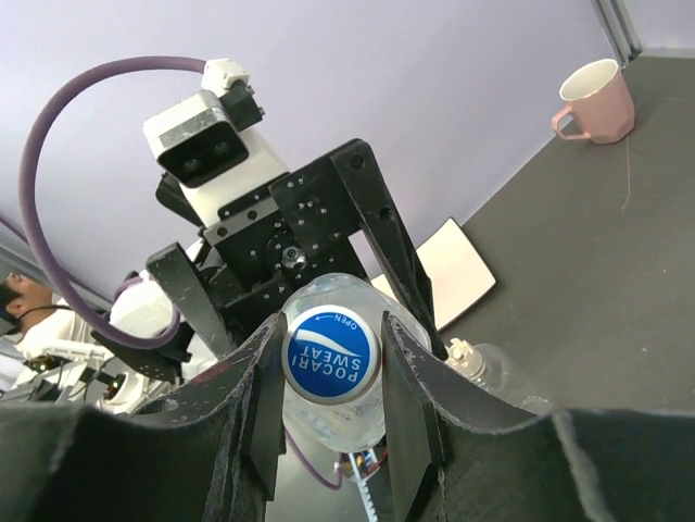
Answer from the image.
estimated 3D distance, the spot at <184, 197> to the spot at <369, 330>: 0.236 meters
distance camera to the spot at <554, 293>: 0.604 meters
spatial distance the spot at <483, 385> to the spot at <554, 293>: 0.253 meters
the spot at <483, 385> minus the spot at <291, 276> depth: 0.158 meters
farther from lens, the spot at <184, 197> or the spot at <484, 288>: The spot at <484, 288>
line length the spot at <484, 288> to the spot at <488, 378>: 0.274 meters
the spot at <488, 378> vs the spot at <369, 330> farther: The spot at <488, 378>
